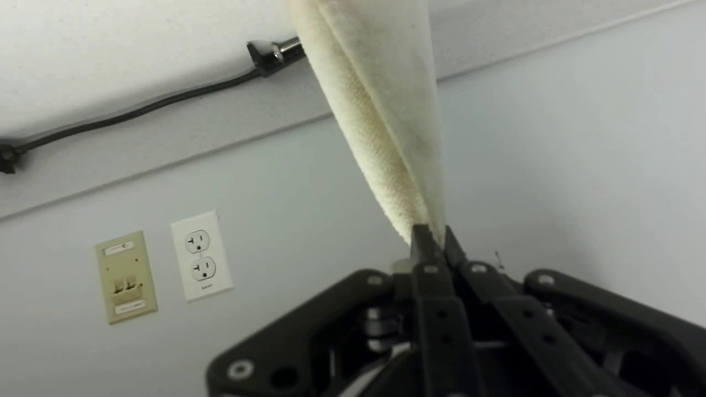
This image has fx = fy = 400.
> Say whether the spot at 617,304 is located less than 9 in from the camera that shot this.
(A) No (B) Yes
(B) Yes
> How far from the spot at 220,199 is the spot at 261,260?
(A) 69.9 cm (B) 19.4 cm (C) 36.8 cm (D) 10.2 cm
(D) 10.2 cm
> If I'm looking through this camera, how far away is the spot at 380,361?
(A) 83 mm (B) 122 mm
(B) 122 mm
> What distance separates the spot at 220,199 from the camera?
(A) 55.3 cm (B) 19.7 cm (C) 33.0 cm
(A) 55.3 cm
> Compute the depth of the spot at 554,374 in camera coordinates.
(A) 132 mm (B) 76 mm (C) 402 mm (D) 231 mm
(B) 76 mm
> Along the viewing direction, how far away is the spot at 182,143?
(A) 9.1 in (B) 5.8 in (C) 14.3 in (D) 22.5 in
(D) 22.5 in
